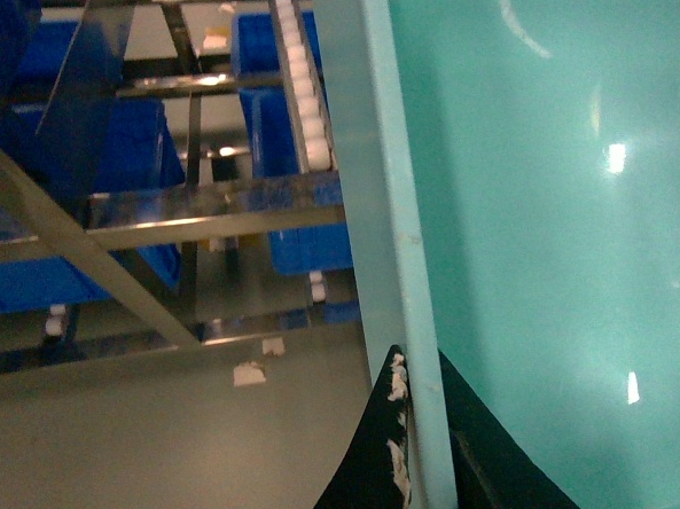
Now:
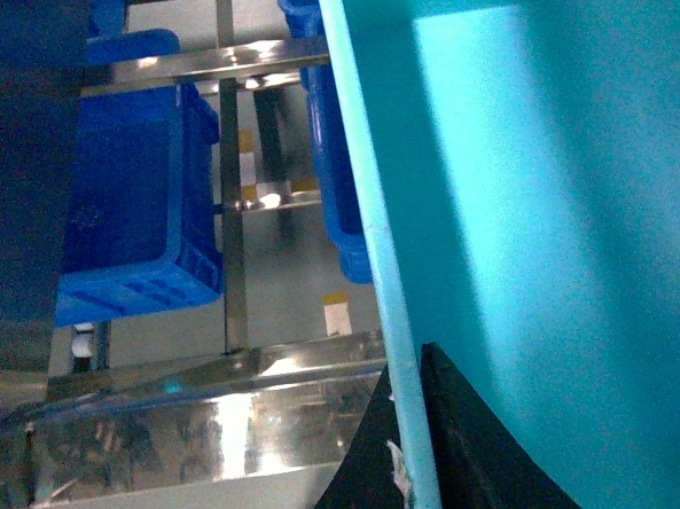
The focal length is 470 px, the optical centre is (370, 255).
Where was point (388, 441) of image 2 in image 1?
on the gripper
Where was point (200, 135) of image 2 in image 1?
[173, 176]
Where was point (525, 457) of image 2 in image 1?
on the gripper
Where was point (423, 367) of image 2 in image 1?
on the gripper
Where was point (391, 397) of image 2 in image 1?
on the gripper
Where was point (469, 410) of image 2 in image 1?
on the gripper
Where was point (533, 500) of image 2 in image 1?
on the gripper
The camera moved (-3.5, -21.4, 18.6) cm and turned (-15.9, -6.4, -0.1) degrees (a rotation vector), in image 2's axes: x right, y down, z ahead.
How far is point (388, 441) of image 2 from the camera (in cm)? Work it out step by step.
Same point in image 1: it moves with the camera, so can't triangulate
Depth ~ 6.9 cm
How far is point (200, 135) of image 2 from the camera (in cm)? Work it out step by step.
Same point in image 1: (173, 176)
Lens distortion: small
Without the rotation = (173, 176) rotated by (15.9, 6.4, 0.1) degrees = (218, 38)
Shift in y = 38 - 135 = -97 px
Pixels from centre = 38 - 255 = -217 px
Depth = (focal length * move down - pixels from centre * move ahead) / shift = (470 * (-21.4) - (-217) * 18.6) / (-97) = (-10058 - (-4036.2)) / (-97) = -6021.8 / (-97) = 62.1 cm
